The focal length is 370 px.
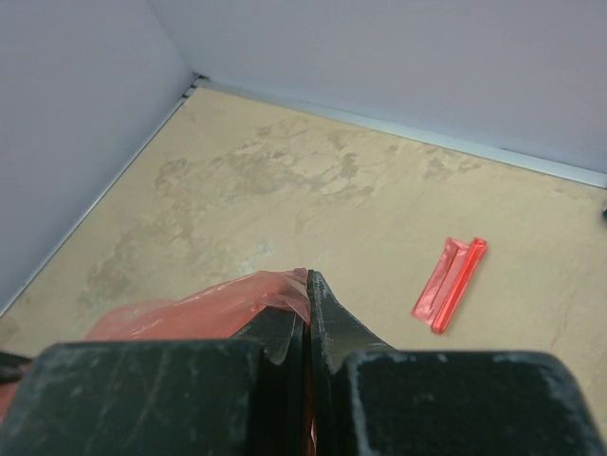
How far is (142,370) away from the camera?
0.032 meters

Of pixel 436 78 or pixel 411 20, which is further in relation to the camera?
pixel 436 78

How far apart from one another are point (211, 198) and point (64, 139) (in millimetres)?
293

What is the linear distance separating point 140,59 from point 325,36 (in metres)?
0.395

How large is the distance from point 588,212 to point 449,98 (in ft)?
0.733

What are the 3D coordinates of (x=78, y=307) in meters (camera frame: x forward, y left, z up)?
(0.573, 0.361, -0.114)

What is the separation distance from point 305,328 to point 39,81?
71.0cm

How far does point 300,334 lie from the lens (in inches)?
3.34

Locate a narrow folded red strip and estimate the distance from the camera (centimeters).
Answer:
(450,282), 43.8 centimeters

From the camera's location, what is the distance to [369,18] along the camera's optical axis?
47.1 centimetres

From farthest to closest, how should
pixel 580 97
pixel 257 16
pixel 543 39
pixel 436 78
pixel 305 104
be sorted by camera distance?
pixel 305 104 → pixel 257 16 → pixel 436 78 → pixel 580 97 → pixel 543 39

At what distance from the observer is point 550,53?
390mm

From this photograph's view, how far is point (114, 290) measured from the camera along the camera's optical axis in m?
0.569

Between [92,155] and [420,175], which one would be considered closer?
[420,175]

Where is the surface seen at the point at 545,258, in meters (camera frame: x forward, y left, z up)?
(0.425, -0.270, -0.029)

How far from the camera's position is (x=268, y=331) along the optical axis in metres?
0.086

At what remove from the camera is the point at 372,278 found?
0.470m

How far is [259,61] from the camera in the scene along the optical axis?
2.143ft
